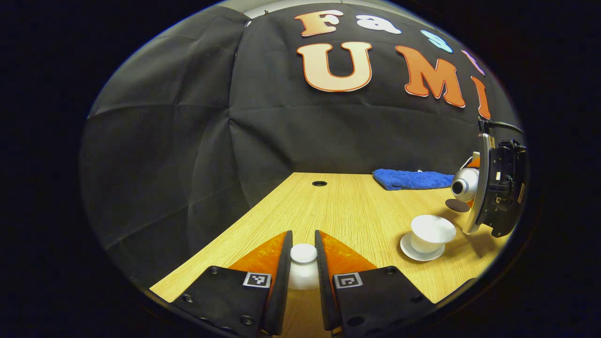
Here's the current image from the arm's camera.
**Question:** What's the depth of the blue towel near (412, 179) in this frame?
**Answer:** 45.8 centimeters

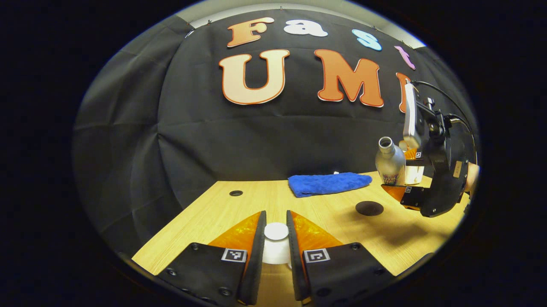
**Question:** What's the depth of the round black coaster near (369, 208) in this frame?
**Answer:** 31.5 centimeters

